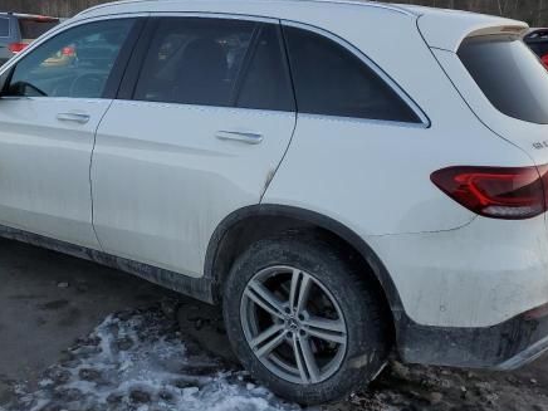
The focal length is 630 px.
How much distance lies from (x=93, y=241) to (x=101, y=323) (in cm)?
50

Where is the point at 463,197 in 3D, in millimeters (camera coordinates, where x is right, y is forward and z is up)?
(703, 2381, 28)

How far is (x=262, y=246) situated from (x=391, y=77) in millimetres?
931

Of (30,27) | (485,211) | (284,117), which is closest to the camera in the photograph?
(485,211)

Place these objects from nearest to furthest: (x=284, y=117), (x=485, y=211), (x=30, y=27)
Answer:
1. (x=485, y=211)
2. (x=284, y=117)
3. (x=30, y=27)

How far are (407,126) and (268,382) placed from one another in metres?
1.36

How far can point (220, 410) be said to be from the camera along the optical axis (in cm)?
285

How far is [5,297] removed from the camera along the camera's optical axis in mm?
3961

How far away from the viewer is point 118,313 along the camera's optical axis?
380 cm

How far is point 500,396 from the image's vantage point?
3110 millimetres

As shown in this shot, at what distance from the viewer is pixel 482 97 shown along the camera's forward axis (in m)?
2.54

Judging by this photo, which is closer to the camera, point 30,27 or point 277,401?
point 277,401

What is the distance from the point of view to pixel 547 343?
262 centimetres

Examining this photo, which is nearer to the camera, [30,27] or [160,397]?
[160,397]

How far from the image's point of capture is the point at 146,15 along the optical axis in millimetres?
3448

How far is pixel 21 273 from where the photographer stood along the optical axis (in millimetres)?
4360

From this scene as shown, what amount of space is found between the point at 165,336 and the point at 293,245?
1187 millimetres

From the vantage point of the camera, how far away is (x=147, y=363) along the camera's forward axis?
3.21 meters

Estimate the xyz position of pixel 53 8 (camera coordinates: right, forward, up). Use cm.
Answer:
(-2381, 6626, 2131)

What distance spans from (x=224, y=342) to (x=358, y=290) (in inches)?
45.6

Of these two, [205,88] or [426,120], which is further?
[205,88]

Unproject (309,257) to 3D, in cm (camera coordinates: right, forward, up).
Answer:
(15, 271, -22)

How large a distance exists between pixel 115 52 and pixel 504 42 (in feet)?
6.74
